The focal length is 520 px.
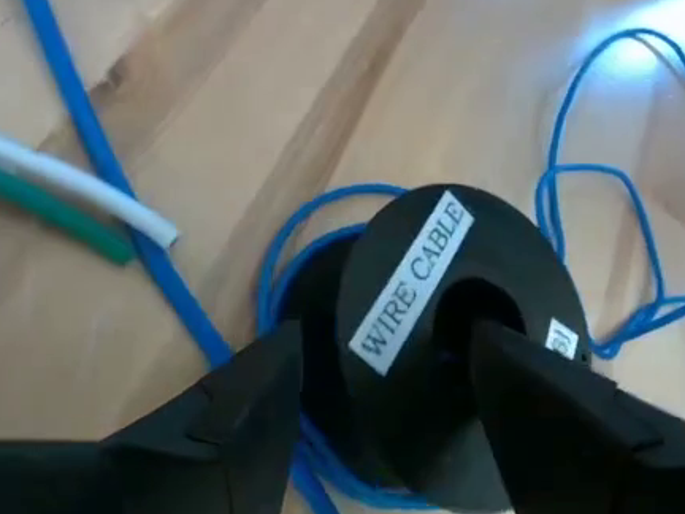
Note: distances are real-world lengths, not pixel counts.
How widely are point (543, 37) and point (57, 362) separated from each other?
18.5 centimetres

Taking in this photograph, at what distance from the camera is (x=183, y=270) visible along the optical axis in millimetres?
107

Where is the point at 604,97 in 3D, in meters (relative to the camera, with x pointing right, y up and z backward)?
(0.100, 0.061, -0.196)

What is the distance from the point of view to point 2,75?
9.8 cm

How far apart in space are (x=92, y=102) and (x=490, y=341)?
0.093m

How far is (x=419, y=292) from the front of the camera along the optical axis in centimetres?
10.0

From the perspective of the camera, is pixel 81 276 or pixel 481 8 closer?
pixel 81 276

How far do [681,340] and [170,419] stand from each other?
0.618 feet

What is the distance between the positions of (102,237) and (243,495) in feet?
0.196

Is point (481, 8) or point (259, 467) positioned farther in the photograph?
point (481, 8)

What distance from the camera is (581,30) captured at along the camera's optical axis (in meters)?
0.198

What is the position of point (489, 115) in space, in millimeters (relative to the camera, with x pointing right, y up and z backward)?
(46, 45, -163)

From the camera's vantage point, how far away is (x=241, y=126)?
12.1 centimetres

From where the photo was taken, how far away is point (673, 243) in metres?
0.197

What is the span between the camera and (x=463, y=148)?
0.508 ft

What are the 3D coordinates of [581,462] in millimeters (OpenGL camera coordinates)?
(29, -25, -64)

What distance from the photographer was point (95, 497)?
3.6 centimetres

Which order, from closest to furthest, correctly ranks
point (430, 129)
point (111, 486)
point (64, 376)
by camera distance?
point (111, 486)
point (64, 376)
point (430, 129)

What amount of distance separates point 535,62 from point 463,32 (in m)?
0.032

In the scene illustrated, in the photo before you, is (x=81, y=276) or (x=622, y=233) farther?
(x=622, y=233)

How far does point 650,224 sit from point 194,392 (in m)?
0.185

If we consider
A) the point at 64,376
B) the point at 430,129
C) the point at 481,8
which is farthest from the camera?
the point at 481,8

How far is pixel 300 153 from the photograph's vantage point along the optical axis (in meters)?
0.127
